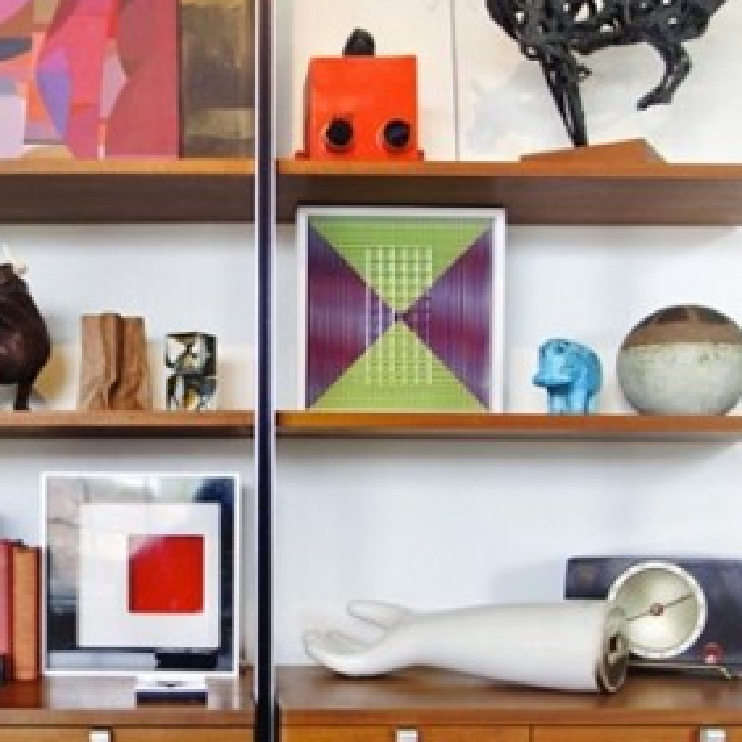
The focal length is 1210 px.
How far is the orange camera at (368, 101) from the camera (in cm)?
192.2
